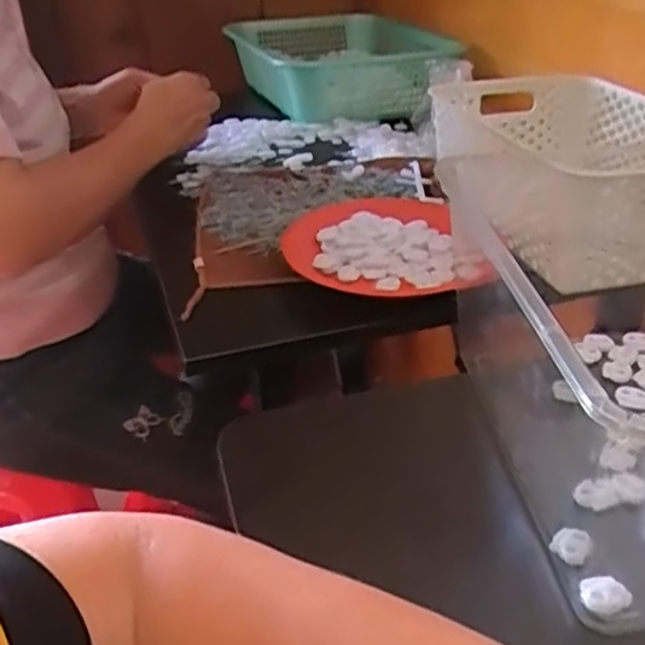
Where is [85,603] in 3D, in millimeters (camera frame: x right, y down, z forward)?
(-75, 89, 236)

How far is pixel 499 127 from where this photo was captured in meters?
0.846

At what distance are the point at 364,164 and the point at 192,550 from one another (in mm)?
713

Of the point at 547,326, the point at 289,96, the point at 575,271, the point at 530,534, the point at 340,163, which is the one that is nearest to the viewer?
the point at 547,326

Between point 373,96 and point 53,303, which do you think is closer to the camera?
point 53,303

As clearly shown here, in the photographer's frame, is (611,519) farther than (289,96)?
No

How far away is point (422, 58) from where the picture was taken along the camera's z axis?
1049mm

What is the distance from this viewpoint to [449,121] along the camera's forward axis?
0.822 metres

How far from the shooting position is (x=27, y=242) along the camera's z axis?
2.335 ft

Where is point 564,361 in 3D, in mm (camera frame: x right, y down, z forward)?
(96, 16, 286)

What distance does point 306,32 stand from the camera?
4.593 feet

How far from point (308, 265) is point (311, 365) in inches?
3.56

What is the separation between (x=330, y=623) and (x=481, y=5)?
3.864 feet

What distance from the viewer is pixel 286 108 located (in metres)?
1.107

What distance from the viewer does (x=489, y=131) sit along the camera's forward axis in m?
0.843

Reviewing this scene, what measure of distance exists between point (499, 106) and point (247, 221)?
13.21 inches

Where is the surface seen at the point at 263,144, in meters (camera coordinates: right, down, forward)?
(-0.082, -0.251, 1.035)

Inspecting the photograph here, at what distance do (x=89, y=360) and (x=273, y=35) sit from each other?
0.808 meters

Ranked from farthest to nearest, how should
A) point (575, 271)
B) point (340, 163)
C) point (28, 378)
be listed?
point (340, 163), point (28, 378), point (575, 271)

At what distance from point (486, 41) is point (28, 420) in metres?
0.955

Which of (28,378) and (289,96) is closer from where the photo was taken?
(28,378)

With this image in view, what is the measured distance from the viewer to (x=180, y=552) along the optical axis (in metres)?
0.263

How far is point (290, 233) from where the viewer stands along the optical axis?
695mm
